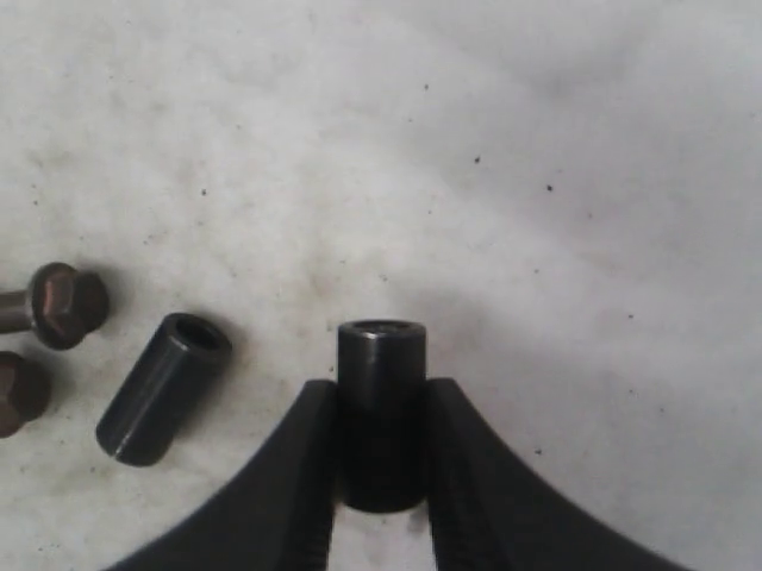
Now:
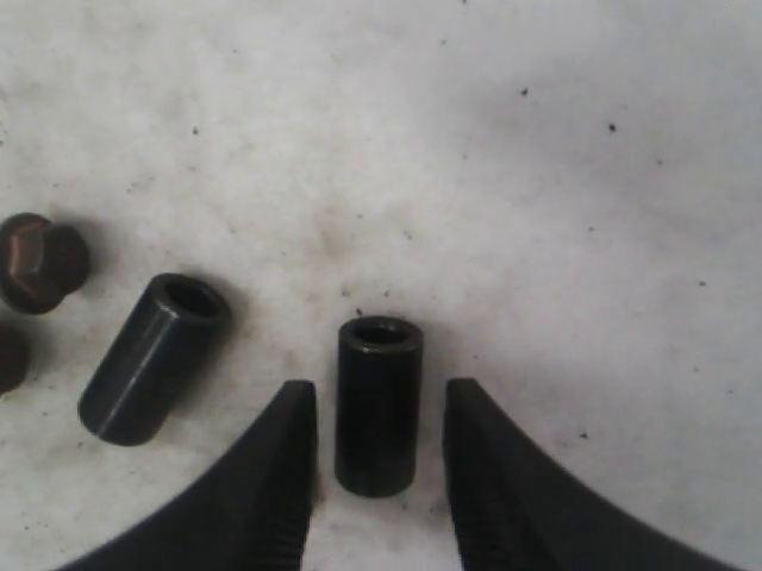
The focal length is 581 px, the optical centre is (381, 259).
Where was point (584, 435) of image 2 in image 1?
[538, 452]
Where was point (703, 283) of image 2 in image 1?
[631, 316]
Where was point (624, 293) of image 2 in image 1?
[567, 325]
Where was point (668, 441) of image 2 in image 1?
[612, 455]
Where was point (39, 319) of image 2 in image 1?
[61, 355]
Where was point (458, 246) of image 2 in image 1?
[427, 287]
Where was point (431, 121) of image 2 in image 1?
[401, 183]
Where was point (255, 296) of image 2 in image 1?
[252, 332]
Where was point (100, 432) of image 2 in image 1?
[116, 454]
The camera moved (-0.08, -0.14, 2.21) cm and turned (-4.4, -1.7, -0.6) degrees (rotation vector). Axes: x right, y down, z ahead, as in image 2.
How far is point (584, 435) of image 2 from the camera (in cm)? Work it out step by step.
In image 1: (538, 452)
Lens distortion: small
Without the rotation = (538, 452) rotated by (4.4, 1.7, 0.6) degrees = (551, 407)
Shift in x = 551 - 584 = -33 px
Pixels from centre = 551 - 381 = 170 px
Depth = (focal length * move right - pixels from centre * move ahead) / shift = (581 * (-0.08) - 170 * 2.21) / (-33) = (-46.48 - 375.7) / (-33) = -422.18 / (-33) = 12.8 cm
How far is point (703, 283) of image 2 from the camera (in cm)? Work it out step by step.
In image 1: (631, 316)
Lens distortion: small
Without the rotation = (631, 316) rotated by (4.4, 1.7, 0.6) degrees = (650, 274)
Shift in x = 650 - 703 = -53 px
Pixels from centre = 650 - 381 = 269 px
Depth = (focal length * move right - pixels from centre * move ahead) / shift = (581 * (-0.08) - 269 * 2.21) / (-53) = (-46.48 - 594.49) / (-53) = -640.97 / (-53) = 12.1 cm
